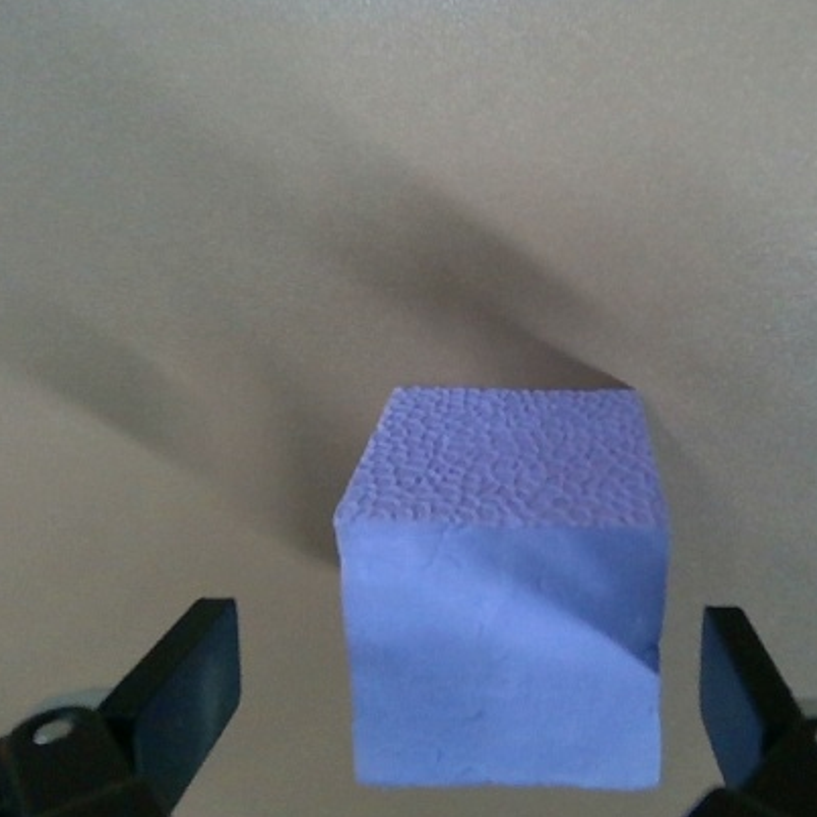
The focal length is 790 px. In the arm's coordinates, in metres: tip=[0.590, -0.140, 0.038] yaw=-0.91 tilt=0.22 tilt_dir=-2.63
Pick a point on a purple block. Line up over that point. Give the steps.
Purple block: at (503, 604)
Where the gripper would land: (471, 646)
Error right in the image ~ 0.008 m
Error up in the image ~ 0.023 m
Image right, in the arm's axes = (cos(yaw), sin(yaw)) = (cos(-0.91), sin(-0.91)) = (0.614, -0.790)
Image up, in the arm's axes = (-sin(yaw), cos(yaw)) = (0.790, 0.614)
Move = error right * image right + error up * image up = 0.008 * (0.614, -0.790) + 0.023 * (0.790, 0.614) = (0.023, 0.008) m
Goal = tip + move = (0.590, -0.140) + (0.023, 0.008) = (0.613, -0.132) m
Distance to move = sqrt(0.023**2 + 0.008**2) = 0.024 m
Lined up already (within 0.02 m)? 0.024 >= 0.02, so no
